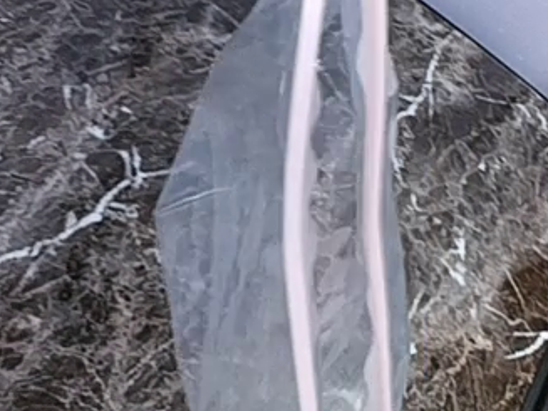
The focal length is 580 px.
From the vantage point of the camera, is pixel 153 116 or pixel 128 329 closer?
pixel 128 329

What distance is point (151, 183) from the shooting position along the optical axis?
0.406 meters

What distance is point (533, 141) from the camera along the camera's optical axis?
549 mm

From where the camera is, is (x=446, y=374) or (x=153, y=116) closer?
(x=446, y=374)

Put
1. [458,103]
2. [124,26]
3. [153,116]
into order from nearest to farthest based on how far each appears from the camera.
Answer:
[153,116], [124,26], [458,103]

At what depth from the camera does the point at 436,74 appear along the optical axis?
0.555m

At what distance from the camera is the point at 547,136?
1.839 ft

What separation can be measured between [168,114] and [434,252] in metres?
0.235

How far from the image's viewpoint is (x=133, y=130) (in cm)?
42.3

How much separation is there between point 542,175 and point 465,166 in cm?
9.6

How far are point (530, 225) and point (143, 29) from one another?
38.8 centimetres

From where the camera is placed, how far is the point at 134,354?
0.344m

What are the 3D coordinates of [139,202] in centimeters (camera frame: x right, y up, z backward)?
(-9.4, 0.1, -39.6)

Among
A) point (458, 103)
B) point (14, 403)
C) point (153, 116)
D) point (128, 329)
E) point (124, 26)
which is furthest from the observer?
point (458, 103)

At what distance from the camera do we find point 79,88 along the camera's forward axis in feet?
1.398

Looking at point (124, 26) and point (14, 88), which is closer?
point (14, 88)

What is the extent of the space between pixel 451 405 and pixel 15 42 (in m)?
0.437

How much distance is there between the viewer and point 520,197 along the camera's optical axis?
1.650ft

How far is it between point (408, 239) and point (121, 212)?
0.219 meters

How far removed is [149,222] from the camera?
39.0 centimetres

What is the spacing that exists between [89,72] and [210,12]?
5.33 inches

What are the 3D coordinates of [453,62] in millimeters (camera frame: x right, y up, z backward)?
(189, 148, -574)

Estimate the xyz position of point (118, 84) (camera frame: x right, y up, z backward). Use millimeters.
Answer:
(-124, 93, -438)
